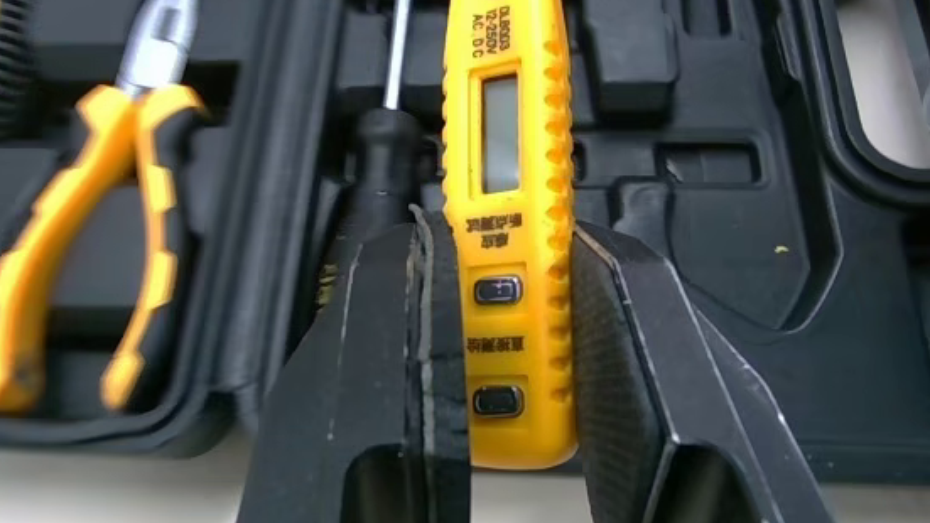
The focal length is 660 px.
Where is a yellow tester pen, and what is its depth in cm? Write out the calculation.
Pixel: (508, 132)
Opposite edges: (444, 174), (571, 173)
Size in pixels = √((571 - 444)² + (174 - 173)²) = 127 px
Physical size ≈ 1.9 cm
Distance = focal length × physical size / size in pixels = 660 × 1.9 / 127 = 9.9 cm
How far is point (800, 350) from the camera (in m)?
0.142
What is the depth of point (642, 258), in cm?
7.8
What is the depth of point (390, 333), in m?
0.067
